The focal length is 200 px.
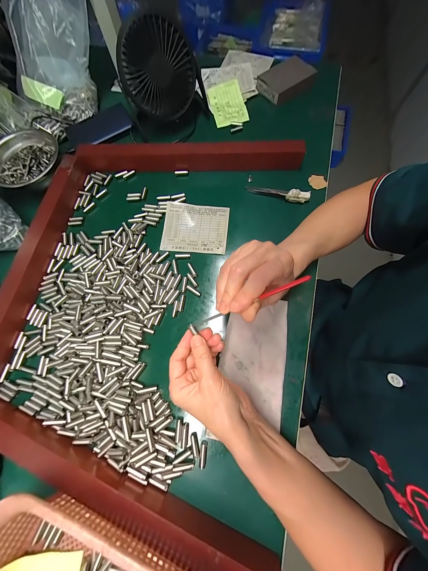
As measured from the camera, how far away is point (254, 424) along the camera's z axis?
0.698 feet

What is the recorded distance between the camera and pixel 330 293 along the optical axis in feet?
1.50

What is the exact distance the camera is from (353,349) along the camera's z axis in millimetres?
221

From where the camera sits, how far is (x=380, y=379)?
0.584 feet

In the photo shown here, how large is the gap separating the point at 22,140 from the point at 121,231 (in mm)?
238

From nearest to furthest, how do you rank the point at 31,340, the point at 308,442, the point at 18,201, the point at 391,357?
the point at 391,357 < the point at 31,340 < the point at 18,201 < the point at 308,442

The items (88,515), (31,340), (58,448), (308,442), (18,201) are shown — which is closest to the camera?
(88,515)

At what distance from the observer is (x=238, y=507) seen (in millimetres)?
242

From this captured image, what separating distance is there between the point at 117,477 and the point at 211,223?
1.194 ft

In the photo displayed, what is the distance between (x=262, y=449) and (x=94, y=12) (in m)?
0.69

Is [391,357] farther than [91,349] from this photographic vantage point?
No

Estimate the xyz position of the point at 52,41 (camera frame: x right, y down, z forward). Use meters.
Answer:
(-0.292, -0.442, 0.369)

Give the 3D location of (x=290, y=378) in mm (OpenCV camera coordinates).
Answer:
(102, 124, 271)

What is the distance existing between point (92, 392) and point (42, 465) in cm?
8.0

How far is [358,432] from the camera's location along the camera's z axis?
204mm

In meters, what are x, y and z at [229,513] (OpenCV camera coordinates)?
(0.018, 0.265, 0.238)

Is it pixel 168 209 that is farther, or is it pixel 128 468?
pixel 168 209

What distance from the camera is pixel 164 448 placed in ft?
0.82

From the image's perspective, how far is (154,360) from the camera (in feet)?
0.96

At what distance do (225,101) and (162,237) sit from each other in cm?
32.1

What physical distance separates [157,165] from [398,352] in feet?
1.42

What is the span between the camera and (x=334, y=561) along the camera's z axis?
18.4cm

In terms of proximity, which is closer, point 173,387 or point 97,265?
point 173,387
